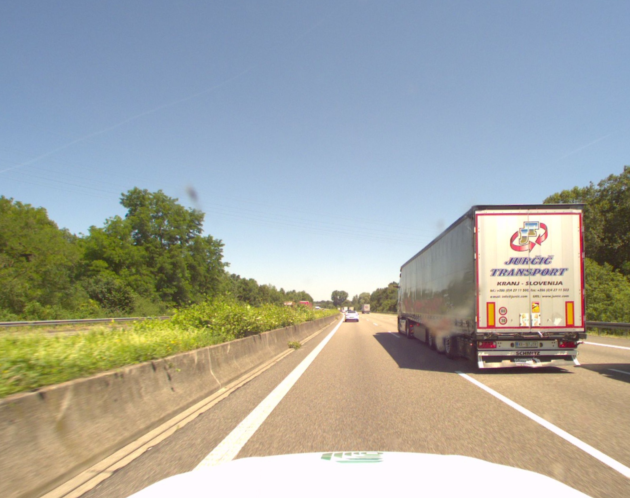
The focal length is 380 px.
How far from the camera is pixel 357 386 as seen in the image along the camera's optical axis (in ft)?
23.3

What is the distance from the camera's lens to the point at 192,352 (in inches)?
273

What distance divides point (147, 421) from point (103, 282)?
4611 centimetres

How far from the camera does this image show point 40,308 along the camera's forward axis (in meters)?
32.6

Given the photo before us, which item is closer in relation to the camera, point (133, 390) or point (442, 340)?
point (133, 390)

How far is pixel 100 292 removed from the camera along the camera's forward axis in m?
45.1

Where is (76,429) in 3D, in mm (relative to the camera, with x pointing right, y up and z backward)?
(-2395, -1806, -3874)

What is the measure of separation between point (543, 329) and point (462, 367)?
8.35 ft

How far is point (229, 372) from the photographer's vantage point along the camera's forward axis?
326 inches

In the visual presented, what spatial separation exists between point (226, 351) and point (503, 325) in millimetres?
5996

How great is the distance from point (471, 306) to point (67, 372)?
7.54m

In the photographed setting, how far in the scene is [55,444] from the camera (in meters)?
3.57

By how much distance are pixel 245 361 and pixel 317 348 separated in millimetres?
5638

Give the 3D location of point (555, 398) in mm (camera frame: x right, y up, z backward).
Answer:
(3992, -2429, -5775)

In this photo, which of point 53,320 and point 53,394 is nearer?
point 53,394

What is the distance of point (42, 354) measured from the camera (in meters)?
5.03

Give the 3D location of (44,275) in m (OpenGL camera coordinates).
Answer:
(-23.83, -2.58, -36.26)

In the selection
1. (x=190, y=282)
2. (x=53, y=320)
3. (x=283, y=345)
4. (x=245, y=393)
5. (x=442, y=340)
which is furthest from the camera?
(x=190, y=282)

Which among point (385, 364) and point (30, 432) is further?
point (385, 364)

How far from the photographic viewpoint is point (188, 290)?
193ft

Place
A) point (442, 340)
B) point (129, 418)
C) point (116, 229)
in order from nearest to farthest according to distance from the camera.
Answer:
point (129, 418) → point (442, 340) → point (116, 229)

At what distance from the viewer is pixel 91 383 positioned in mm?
4245

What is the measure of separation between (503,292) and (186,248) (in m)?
58.1
